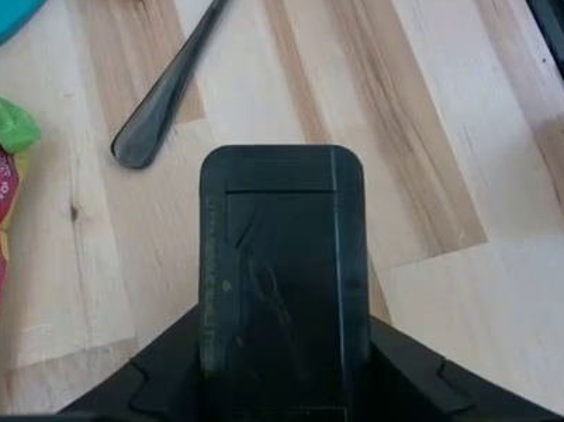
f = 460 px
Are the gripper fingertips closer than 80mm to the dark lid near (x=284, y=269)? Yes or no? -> Yes
